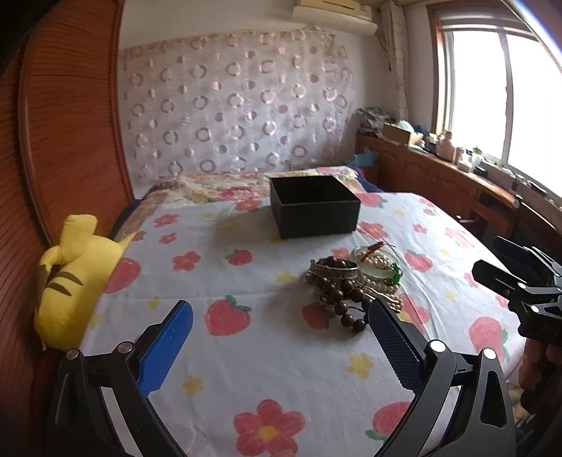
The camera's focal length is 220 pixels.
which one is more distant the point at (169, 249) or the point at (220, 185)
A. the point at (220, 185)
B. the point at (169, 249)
A.
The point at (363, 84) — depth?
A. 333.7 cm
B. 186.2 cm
B.
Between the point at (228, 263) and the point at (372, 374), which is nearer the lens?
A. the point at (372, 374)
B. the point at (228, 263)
A.
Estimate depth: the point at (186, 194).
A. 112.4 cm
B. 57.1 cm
A.
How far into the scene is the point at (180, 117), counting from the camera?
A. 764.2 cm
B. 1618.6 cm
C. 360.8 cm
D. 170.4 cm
D.
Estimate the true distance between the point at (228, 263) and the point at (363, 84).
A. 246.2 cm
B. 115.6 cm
A.
